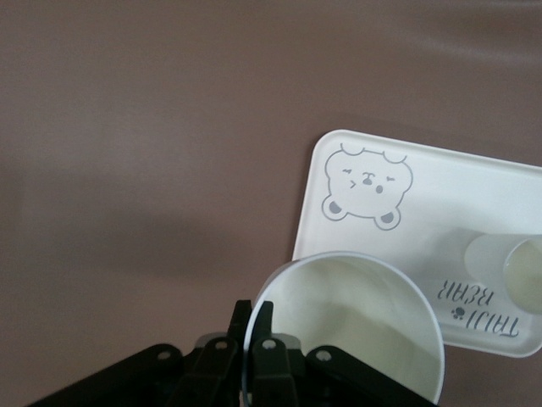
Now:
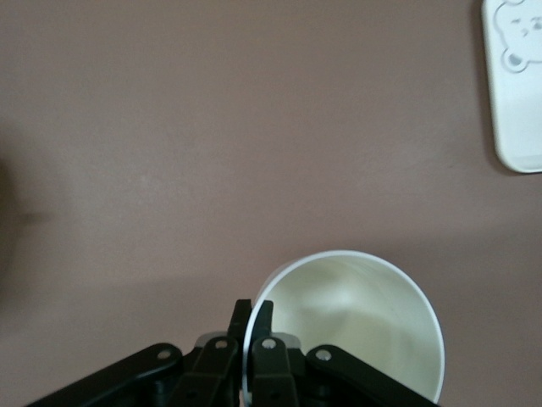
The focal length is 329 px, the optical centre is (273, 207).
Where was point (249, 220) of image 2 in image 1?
[51, 286]
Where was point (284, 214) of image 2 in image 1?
[83, 289]
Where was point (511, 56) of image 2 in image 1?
[332, 203]
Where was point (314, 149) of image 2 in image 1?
[123, 240]
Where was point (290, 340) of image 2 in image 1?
moved
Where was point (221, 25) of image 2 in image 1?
[68, 106]
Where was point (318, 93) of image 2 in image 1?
[139, 191]
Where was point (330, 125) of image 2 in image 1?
[143, 222]
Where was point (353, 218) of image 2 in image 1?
[141, 310]
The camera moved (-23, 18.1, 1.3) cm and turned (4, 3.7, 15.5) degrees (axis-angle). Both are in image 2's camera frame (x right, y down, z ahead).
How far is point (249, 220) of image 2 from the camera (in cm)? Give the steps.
Match in image 1: (51, 286)
Lens distortion: small
With the camera's turn undone = (51, 286) rotated by (-4, -3.7, -15.5) degrees = (48, 379)
Parallax in x = 48 − 249 = -201 px
Pixels from centre = 48 − 273 = -225 px
Depth = (focal length × move right − pixels from centre × move ahead) ÷ parallax = (329 × (-23) − (-225) × 1.3) ÷ (-201) = (-7567 − (-292.5)) ÷ (-201) = -7274.5 ÷ (-201) = 36.2 cm
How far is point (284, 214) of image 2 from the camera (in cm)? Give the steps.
Match in image 1: (83, 289)
Lens distortion: small
With the camera's turn undone = (83, 289) rotated by (-4, -3.7, -15.5) degrees = (83, 372)
Parallax in x = 83 − 284 = -201 px
Pixels from centre = 83 − 273 = -190 px
Depth = (focal length × move right − pixels from centre × move ahead) ÷ parallax = (329 × (-23) − (-190) × 1.3) ÷ (-201) = (-7567 − (-247)) ÷ (-201) = -7320 ÷ (-201) = 36.4 cm
